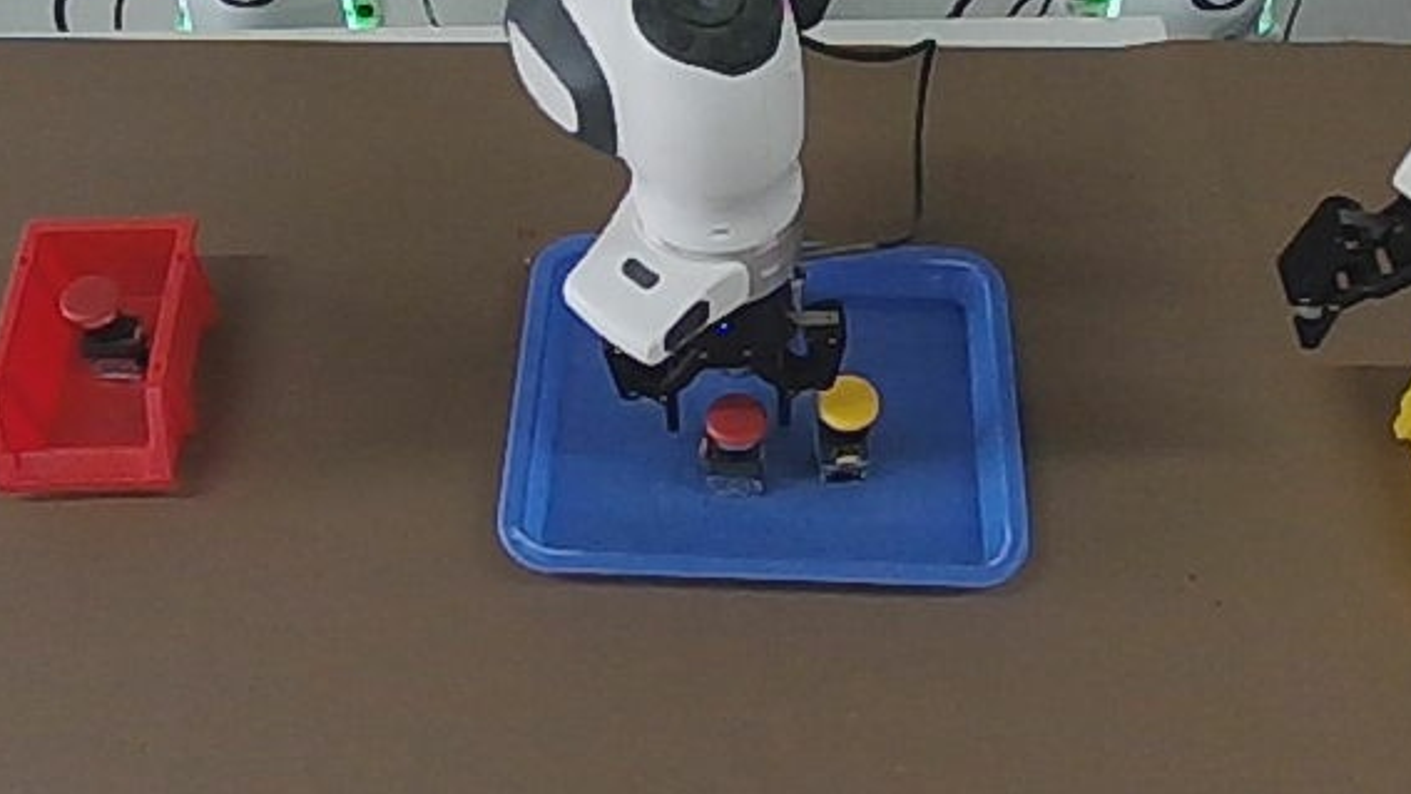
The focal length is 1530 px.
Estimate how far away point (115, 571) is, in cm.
96.3
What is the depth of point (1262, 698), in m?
0.93
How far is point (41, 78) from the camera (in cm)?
120.9
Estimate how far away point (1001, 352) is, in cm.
105.3
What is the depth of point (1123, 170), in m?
1.18
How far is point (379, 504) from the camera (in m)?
0.99
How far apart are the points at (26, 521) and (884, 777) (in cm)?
56.6
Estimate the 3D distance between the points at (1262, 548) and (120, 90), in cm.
91.5
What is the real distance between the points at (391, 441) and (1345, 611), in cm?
62.3
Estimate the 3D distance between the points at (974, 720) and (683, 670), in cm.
17.8
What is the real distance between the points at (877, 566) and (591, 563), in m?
0.18
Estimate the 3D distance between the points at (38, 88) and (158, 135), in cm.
11.7
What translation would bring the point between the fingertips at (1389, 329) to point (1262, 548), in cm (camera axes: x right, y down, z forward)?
-1.8, 14.0, 14.8
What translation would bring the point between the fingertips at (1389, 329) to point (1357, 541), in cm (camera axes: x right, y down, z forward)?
4.4, 13.6, 14.9
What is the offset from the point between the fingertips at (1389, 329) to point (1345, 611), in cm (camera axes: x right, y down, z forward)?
2.4, 17.5, 11.9
